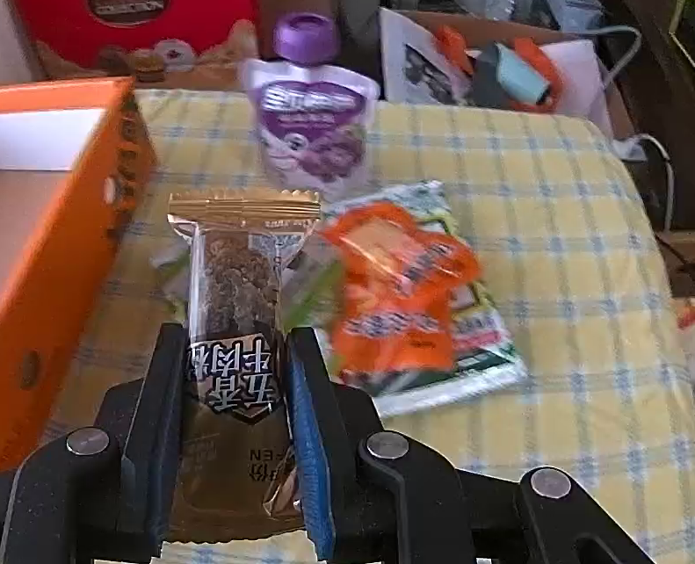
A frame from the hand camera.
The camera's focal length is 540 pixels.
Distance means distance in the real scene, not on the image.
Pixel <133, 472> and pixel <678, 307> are 549 millimeters apart.
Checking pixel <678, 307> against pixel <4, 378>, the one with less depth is pixel <4, 378>.
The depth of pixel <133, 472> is 75 millimeters.
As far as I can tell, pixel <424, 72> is 672 millimeters from the camera.
